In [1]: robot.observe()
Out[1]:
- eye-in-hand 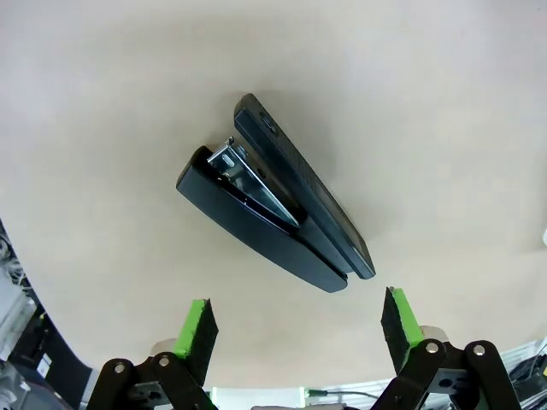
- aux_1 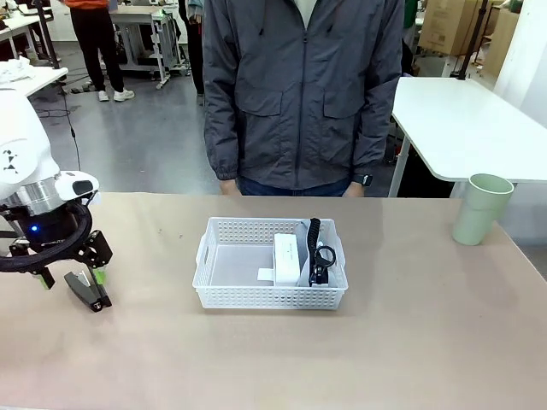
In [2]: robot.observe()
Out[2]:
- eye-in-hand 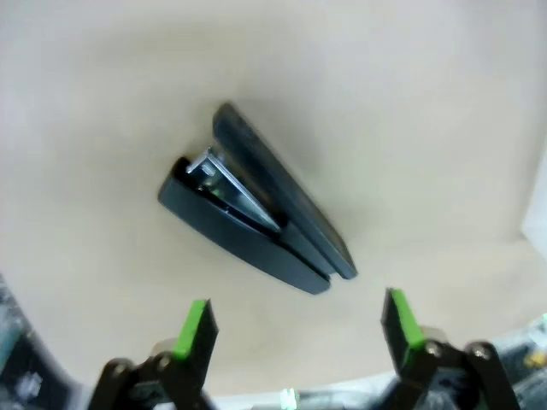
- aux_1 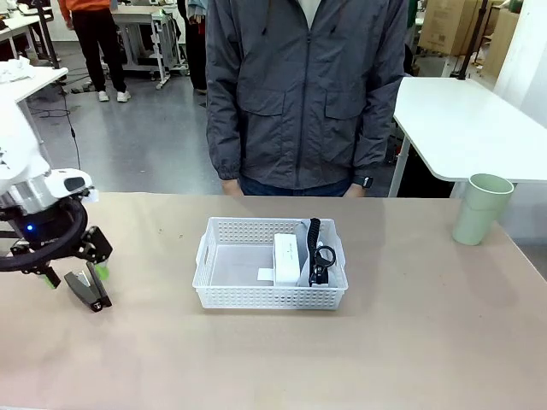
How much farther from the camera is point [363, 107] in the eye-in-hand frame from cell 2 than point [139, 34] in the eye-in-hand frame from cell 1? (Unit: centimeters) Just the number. 3.3
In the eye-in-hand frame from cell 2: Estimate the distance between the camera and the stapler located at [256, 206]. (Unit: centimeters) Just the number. 15.6
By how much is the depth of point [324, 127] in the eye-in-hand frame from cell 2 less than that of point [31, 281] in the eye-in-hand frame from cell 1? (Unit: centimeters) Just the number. 4.6
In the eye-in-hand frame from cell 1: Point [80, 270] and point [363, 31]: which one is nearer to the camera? point [363, 31]
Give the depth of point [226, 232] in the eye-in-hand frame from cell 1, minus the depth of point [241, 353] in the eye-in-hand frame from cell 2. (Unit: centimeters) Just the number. -6.2
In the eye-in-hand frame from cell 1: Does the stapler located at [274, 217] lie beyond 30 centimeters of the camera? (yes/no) no
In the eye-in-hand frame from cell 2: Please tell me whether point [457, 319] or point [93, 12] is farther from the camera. point [457, 319]
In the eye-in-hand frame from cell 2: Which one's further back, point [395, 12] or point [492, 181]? point [492, 181]
